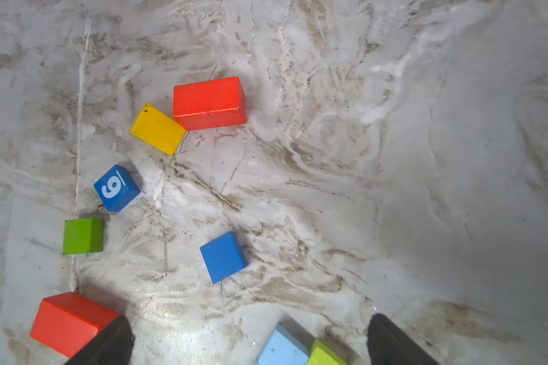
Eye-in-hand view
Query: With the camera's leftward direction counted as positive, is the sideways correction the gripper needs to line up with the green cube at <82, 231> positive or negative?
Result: positive
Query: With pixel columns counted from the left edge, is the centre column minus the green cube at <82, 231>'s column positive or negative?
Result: positive
